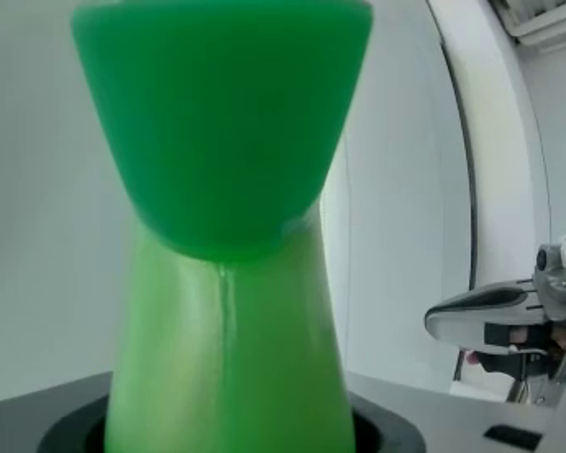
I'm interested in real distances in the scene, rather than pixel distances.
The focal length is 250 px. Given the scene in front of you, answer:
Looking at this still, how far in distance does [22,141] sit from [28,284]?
194 mm

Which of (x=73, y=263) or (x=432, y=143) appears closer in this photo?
(x=73, y=263)

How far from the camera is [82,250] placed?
0.822ft

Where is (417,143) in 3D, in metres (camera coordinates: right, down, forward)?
(0.184, -0.112, 0.323)

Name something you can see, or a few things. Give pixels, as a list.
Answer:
- green cleaner bottle (223, 370)

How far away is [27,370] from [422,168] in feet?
2.00

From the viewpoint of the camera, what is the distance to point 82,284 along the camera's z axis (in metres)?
0.25

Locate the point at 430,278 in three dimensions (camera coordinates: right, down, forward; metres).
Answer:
(0.198, 0.065, 0.313)

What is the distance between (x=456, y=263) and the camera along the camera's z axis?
0.965 feet

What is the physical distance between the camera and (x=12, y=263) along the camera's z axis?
0.20 metres

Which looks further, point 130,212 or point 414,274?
point 414,274

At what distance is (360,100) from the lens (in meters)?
0.39

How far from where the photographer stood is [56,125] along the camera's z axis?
0.763 feet

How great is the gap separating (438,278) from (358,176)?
19.4cm

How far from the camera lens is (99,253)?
0.26 m

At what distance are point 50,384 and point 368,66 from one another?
0.68 meters

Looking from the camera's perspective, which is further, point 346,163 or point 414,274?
point 346,163

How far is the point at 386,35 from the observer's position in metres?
0.34
